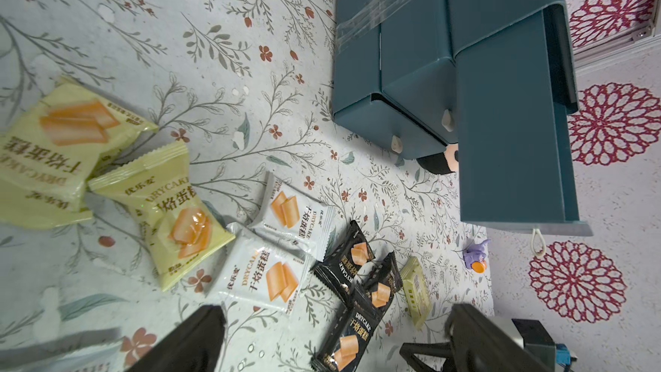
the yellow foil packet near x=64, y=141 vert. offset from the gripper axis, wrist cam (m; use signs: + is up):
+0.04
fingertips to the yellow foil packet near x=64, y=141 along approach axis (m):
0.06
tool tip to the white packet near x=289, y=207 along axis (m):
0.13
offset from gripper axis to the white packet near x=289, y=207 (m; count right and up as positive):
[-0.05, -0.04]
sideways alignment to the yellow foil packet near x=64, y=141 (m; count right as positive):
-0.15
